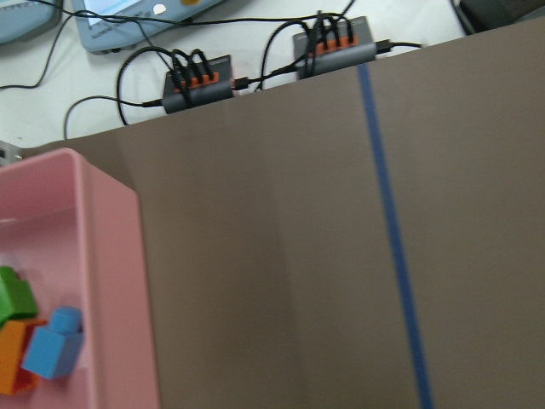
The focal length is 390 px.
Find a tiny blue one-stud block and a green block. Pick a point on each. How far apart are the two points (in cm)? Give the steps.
Tiny blue one-stud block: at (55, 344), depth: about 35.2 cm
Green block: at (18, 302), depth: about 37.5 cm
Offset across the image: about 5.8 cm
Depth offset = 37.5 - 35.2 = 2.3 cm
Total distance = sqrt(offset across the image^2 + depth offset^2) = sqrt(5.8^2 + 2.3^2) = 6.2 cm
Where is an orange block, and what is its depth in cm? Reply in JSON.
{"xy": [15, 332], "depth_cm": 36.1}
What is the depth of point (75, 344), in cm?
36.9
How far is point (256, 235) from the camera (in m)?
0.368
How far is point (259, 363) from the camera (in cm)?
34.4
